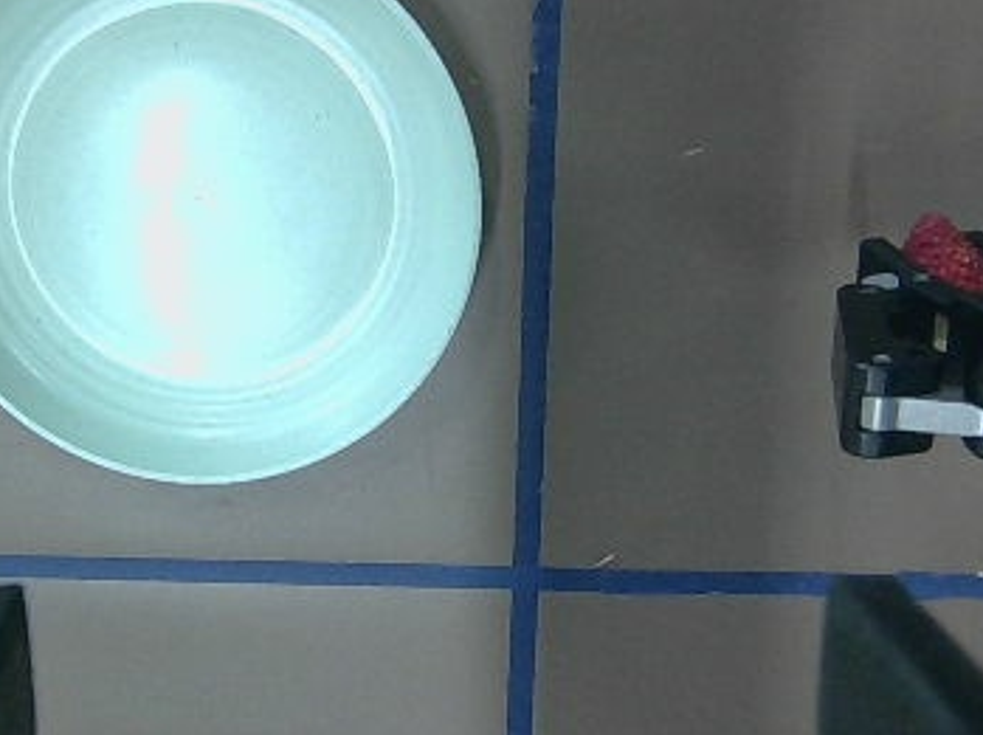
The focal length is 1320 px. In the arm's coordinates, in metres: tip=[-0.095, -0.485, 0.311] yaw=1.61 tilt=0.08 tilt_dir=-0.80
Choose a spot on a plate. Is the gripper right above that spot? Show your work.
Plate: pixel (190, 190)
Going straight down, the gripper lands at: (434, 175)
Gap right in the picture ≈ -0.085 m
Gap up in the picture ≈ -0.006 m
Picture right, in the arm's axes = (cos(yaw), sin(yaw)) = (cos(1.61), sin(1.61)) = (-0.039, 0.999)
Picture up, in the arm's axes = (-sin(yaw), cos(yaw)) = (-0.999, -0.039)
Move = gap right × picture right + gap up × picture up = -0.085 × (-0.039, 0.999) + (-0.006) × (-0.999, -0.039) = (0.009, -0.085) m
Goal = tip + move = (-0.095, -0.485) + (0.009, -0.085) = (-0.086, -0.570) m
Length of the move = √(0.009² + (-0.085)²) = 0.085 m
Lined up (within 0.02 m)? 0.085 ≥ 0.02, so no
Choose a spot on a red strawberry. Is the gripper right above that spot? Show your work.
Red strawberry: pixel (936, 246)
Going straight down, the gripper lands at: (434, 175)
Gap right in the picture ≈ 0.153 m
Gap up in the picture ≈ -0.017 m
Picture right, in the arm's axes = (cos(yaw), sin(yaw)) = (cos(1.61), sin(1.61)) = (-0.039, 0.999)
Picture up, in the arm's axes = (-sin(yaw), cos(yaw)) = (-0.999, -0.039)
Move = gap right × picture right + gap up × picture up = 0.153 × (-0.039, 0.999) + (-0.017) × (-0.999, -0.039) = (0.011, 0.154) m
Goal = tip + move = (-0.095, -0.485) + (0.011, 0.154) = (-0.084, -0.331) m
Length of the move = √(0.011² + 0.154²) = 0.154 m
Lined up (within 0.02 m)? 0.154 ≥ 0.02, so no
